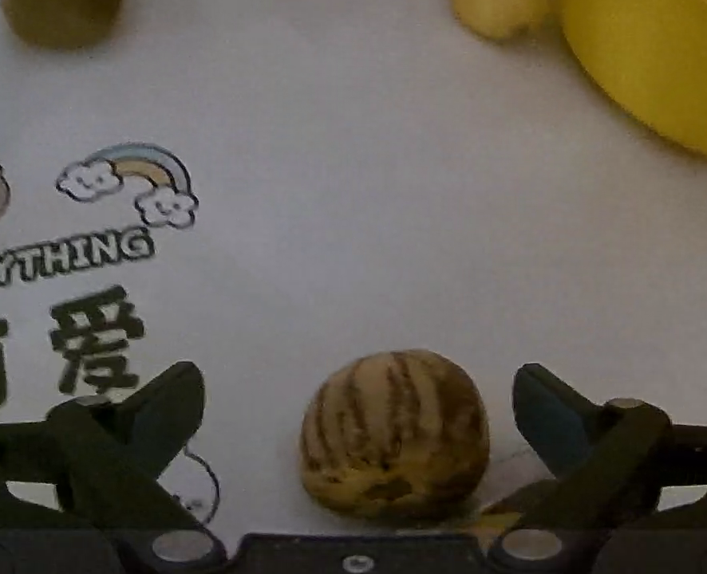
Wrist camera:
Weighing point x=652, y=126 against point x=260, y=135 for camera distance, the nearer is point x=260, y=135.
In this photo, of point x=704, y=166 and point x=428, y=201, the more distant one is point x=704, y=166.
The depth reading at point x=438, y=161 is nineteen centimetres.
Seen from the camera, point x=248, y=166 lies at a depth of eighteen centimetres.
